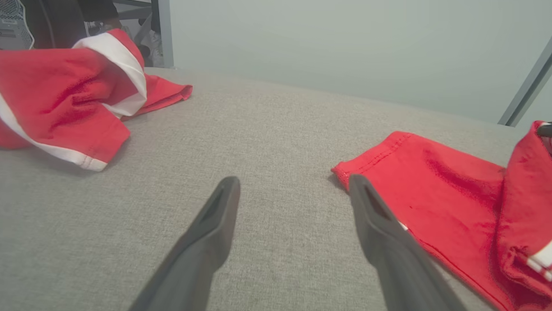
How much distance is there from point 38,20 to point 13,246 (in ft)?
4.408

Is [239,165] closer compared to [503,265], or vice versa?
[503,265]

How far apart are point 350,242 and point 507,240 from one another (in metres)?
0.120

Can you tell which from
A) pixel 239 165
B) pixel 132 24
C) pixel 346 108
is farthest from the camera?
pixel 132 24

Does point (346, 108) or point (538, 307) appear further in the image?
point (346, 108)

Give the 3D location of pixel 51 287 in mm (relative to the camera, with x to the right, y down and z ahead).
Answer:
(-135, 80, 169)

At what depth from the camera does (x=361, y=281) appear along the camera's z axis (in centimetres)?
18.4

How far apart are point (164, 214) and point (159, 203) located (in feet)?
0.043

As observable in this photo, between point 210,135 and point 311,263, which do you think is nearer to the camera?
point 311,263

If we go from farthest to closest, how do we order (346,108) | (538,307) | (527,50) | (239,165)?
(527,50)
(346,108)
(239,165)
(538,307)

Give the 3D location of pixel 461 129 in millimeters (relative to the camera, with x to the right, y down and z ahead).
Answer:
(284, -40, 399)

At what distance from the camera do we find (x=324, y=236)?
0.685 ft

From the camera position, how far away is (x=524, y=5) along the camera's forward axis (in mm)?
608

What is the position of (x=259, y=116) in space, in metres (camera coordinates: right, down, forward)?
(-0.020, -0.048, 0.349)

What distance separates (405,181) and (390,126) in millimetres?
128

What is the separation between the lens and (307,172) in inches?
10.49

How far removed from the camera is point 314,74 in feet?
2.551

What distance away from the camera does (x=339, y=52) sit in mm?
734

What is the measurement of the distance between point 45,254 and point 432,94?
2.838 ft

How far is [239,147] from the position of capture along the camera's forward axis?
0.288 meters

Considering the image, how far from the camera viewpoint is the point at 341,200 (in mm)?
239

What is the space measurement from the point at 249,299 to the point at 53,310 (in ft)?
0.367

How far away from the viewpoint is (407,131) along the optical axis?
1.199 ft
